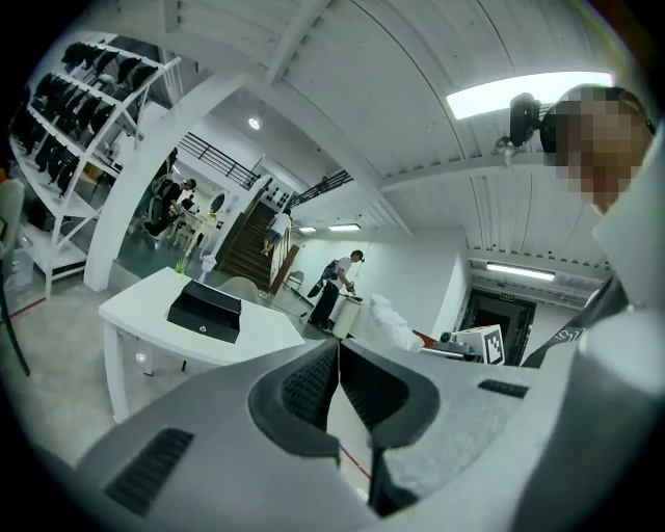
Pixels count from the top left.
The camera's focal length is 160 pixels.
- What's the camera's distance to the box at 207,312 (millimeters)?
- 481 mm
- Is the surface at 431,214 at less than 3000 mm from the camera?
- yep
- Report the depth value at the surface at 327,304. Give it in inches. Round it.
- 119 in
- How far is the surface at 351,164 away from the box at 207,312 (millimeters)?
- 2131 mm
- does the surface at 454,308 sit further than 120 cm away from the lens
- yep
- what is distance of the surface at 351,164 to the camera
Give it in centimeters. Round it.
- 185 cm
